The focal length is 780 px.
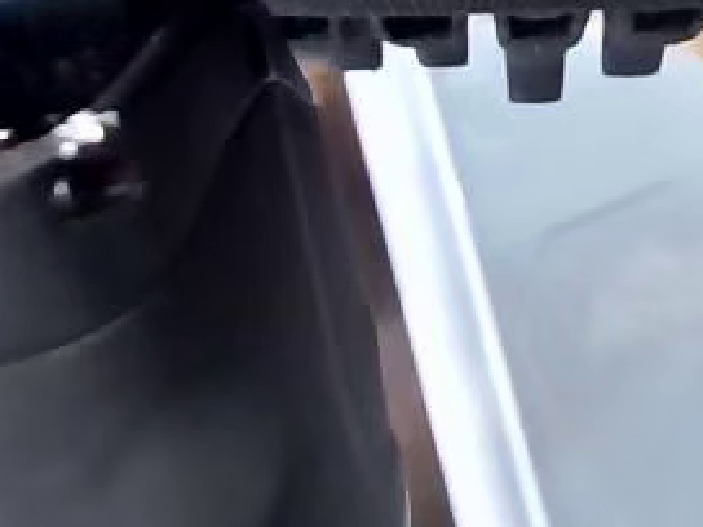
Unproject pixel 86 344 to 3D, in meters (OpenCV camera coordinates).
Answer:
(-0.017, 0.005, 0.053)

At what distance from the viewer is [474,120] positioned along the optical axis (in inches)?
11.35

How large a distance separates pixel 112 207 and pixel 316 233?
24 mm

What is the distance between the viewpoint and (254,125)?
63mm

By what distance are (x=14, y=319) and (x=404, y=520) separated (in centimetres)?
5.9

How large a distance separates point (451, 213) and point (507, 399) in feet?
0.25

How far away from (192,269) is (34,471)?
16 millimetres

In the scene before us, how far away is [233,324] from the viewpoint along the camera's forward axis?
6.1 centimetres

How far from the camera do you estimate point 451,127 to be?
10.90 inches

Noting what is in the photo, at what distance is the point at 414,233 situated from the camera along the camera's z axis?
290 millimetres

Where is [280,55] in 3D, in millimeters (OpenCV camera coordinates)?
(-6, -18, 68)

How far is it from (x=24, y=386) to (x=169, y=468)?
13 millimetres

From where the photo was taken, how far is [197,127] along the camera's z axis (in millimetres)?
57

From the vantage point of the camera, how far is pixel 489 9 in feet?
0.27

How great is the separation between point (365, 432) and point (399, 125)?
0.21 meters

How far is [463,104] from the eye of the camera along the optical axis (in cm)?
28.3

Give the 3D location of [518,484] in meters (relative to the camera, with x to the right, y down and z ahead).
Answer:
(0.065, 0.084, 0.312)

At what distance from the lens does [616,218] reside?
1.260 ft
